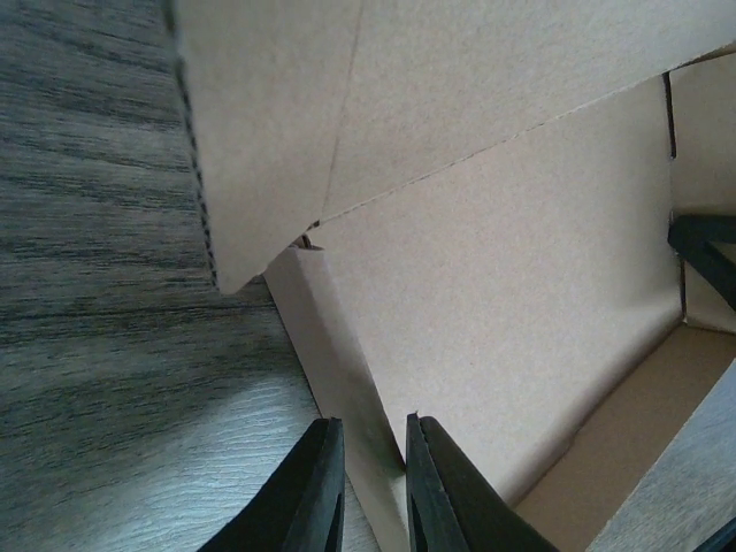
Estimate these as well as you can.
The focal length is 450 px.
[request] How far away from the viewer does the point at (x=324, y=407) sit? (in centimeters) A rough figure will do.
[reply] Roughly 12 centimeters.
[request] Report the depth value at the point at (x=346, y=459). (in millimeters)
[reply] Roughly 120 millimeters.
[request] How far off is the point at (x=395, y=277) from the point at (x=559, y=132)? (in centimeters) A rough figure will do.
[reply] Roughly 9 centimeters.
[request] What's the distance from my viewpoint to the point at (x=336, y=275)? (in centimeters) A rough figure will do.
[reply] Roughly 11 centimeters.
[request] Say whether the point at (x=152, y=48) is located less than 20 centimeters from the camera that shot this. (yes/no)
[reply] Yes.
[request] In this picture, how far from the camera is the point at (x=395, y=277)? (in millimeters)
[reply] Roughly 125 millimeters.
